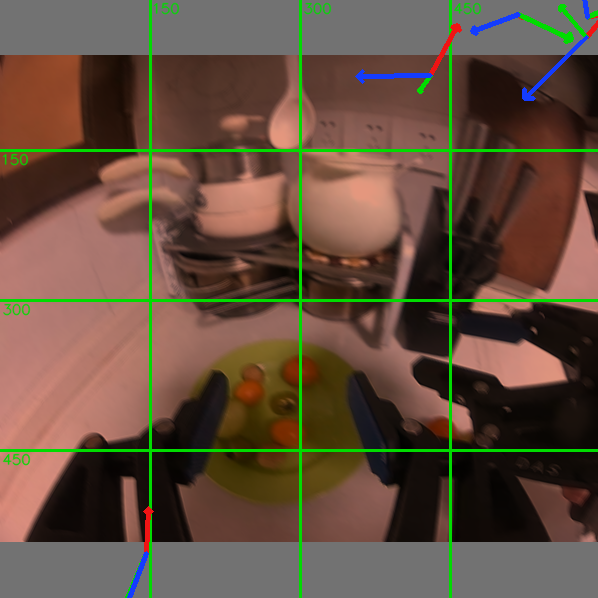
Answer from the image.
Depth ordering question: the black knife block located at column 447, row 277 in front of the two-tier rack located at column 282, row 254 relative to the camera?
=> Yes.
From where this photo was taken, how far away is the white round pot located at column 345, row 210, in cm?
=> ~27.1 cm.
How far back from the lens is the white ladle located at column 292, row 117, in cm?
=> ~31.2 cm.
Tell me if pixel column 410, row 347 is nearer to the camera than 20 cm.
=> No.
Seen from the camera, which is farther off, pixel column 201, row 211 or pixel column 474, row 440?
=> Pixel column 201, row 211.
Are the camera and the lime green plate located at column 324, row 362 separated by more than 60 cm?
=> No.
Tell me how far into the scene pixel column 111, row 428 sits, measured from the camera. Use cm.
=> ~24.4 cm.
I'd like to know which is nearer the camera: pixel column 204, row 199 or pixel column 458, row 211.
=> Pixel column 458, row 211.
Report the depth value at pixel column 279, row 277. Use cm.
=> ~41.2 cm.
